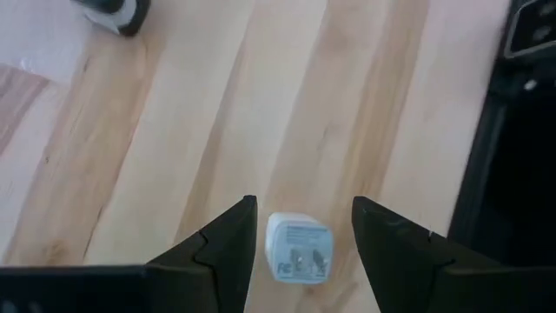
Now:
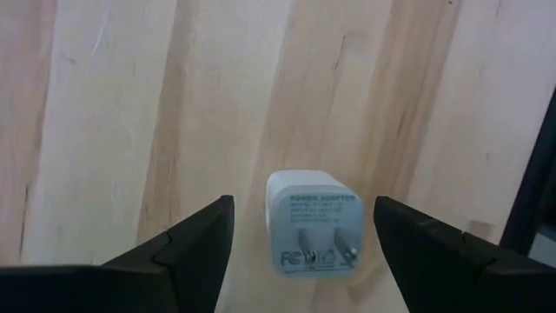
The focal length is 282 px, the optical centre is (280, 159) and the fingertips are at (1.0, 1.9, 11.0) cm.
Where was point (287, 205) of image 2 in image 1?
[285, 232]
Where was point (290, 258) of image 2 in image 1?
[284, 268]
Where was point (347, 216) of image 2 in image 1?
[322, 242]
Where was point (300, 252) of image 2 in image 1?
[290, 264]
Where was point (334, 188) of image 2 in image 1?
[315, 224]
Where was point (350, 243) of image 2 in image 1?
[324, 257]
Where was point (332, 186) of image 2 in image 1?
[314, 223]
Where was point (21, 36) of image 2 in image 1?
[122, 109]
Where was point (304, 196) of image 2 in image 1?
[296, 226]
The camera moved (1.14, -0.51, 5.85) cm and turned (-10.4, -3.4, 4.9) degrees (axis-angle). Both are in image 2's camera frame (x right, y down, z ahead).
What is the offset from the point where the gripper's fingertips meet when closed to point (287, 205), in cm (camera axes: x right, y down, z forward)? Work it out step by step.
Match in image 1: (285, 232)
Lens distortion: small
Corrected for the turn = (285, 232) rotated by (10.4, 3.4, -4.9) degrees = (305, 178)
Disparity in y = 178 - 205 = -27 px
Pixels from centre = 178 - 159 = 19 px
Depth = (focal length * move down - pixels from centre * move ahead) / disparity = (282 * (-0.51) - 19 * 5.85) / (-27) = (-143.82 - 111.15) / (-27) = -254.97 / (-27) = 9.4 cm
Right of the camera = (x - centre x) * depth / focal length = (287 - 280) * 9.4 / 282 = 0.2 cm
Down from the camera = (y - centre y) * depth / focal length = (205 - 159) * 9.4 / 282 = 1.5 cm
From the fingertips = (right, down, depth) - fingertips = (0.2, 1.5, 9.4) - (1.0, 1.9, 11.0) = (-0.8, -0.4, -1.6) cm
Between the fingers? yes
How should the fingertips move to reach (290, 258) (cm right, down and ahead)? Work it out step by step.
Match in image 1: (284, 268)
Lens distortion: small
Corrected for the turn = (284, 268) rotated by (10.4, 3.4, -4.9) degrees = (307, 211)
Disparity in y = 211 - 258 = -47 px
Pixels from centre = 211 - 159 = 52 px
Depth = (focal length * move down - pixels from centre * move ahead) / disparity = (282 * (-0.51) - 52 * 5.85) / (-47) = (-143.82 - 304.2) / (-47) = -448.02 / (-47) = 9.5 cm
Right of the camera = (x - centre x) * depth / focal length = (290 - 280) * 9.5 / 282 = 0.3 cm
Down from the camera = (y - centre y) * depth / focal length = (258 - 159) * 9.5 / 282 = 3.3 cm
From the fingertips = (right, down, depth) - fingertips = (0.3, 3.3, 9.5) - (1.0, 1.9, 11.0) = (-0.7, 1.4, -1.5) cm
Between the fingers? yes
